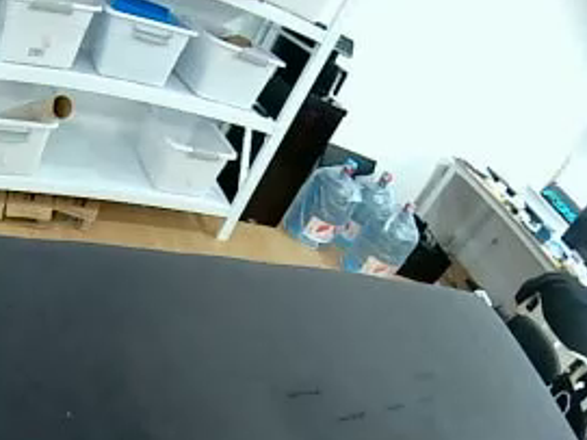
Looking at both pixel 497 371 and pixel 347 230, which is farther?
pixel 347 230

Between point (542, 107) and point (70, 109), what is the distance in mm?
3083

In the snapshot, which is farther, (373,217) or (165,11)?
(373,217)

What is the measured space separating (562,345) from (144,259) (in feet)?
5.958

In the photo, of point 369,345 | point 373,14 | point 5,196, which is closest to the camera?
point 369,345

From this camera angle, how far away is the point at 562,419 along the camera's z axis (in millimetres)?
718

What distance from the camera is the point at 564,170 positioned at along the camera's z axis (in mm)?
3068

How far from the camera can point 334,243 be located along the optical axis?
2325mm

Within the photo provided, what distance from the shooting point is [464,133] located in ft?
9.415

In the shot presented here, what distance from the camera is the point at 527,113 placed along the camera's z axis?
2.954 meters

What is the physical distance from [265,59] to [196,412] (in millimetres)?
1403

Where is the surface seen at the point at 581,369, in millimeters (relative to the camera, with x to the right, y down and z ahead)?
(1274, 526, 1611)

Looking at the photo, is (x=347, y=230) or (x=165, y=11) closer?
(x=165, y=11)

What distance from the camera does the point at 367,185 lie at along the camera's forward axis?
2276 millimetres

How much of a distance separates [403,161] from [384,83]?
586 millimetres

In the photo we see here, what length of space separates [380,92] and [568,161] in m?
1.733

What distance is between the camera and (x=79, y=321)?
0.328m

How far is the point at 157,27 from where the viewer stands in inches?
50.30

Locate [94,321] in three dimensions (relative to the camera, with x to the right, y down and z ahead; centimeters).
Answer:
(-16.1, 7.9, 33.7)

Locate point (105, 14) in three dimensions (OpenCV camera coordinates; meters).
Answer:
(-0.528, -0.670, 1.232)

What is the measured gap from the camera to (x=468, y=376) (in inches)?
24.16

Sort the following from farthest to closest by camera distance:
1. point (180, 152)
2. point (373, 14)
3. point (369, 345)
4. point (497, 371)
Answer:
point (373, 14) > point (180, 152) > point (497, 371) > point (369, 345)

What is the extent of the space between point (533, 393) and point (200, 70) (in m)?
1.345
